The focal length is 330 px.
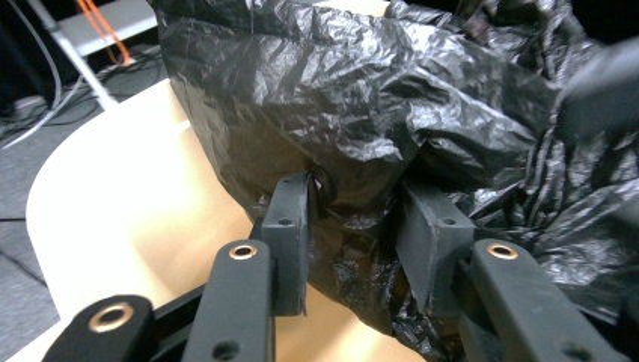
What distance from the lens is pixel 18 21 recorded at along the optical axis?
1.31m

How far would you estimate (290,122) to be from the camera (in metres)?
0.09

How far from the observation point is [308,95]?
0.09 metres

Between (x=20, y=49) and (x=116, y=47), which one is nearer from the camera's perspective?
(x=20, y=49)

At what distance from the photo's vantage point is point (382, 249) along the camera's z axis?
0.323 feet

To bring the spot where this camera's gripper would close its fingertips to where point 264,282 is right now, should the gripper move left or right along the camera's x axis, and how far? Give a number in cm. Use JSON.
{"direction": "left", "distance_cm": 2.0}

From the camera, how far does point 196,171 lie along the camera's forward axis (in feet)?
0.51

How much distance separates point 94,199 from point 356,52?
0.09 metres

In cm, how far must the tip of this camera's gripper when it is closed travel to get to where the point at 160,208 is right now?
8.7

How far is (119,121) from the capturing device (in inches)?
5.06

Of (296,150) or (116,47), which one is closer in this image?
(296,150)

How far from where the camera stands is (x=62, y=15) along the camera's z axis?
53.08 inches

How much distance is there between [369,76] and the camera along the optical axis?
0.09m

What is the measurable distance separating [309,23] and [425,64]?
0.04m

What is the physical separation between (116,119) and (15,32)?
1759mm

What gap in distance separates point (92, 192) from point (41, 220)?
19 millimetres

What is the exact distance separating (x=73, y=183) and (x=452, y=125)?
0.357 feet

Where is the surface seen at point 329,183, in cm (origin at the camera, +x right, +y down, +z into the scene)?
(0.3, 0.0, 9.3)

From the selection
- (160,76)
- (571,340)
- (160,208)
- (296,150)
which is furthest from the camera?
(160,76)

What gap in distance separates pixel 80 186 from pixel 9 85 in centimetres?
199.4

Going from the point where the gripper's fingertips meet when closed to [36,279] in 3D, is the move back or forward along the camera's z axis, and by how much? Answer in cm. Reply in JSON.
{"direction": "forward", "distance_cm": 94.1}

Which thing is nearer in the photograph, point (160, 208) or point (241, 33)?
point (241, 33)

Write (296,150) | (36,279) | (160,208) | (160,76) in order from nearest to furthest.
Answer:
(296,150) < (160,208) < (36,279) < (160,76)

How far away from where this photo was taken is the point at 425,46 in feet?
0.31

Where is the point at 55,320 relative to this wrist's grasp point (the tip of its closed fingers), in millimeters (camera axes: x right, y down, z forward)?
(-807, 409, 863)

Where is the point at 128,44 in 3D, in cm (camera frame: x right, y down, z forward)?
(-103.3, -74.1, 175.1)

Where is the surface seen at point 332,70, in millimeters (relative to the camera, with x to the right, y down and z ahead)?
(3, -31, 92)
